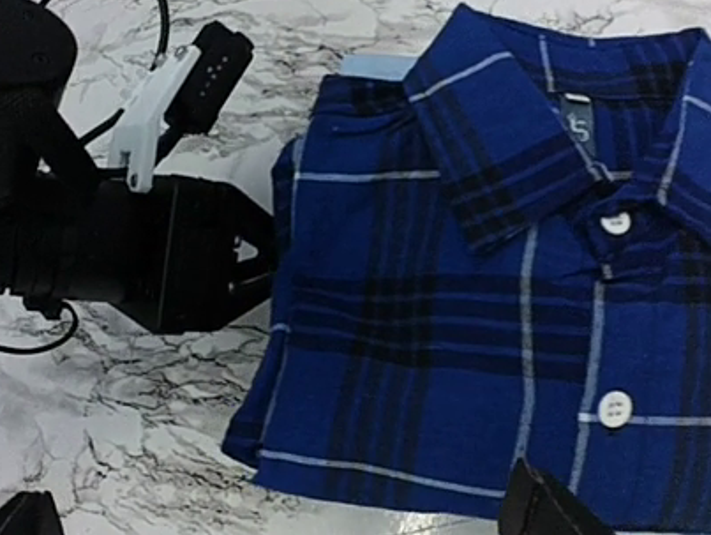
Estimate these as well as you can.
**Compute the depth of pixel (94, 9) in camera coordinates. Measure in centimetres. Round it. Don't use digits.**
Fifty-one centimetres.

**what is distance of pixel (288, 458) to the camera
Measure in centimetres. Round it. Don't use digits.**
Twenty-three centimetres.

**Taking depth into account, what's the distance between pixel (94, 9) and pixel (147, 528)? Measure in centimetres. Round it. Don't use digits.**
Forty-seven centimetres.

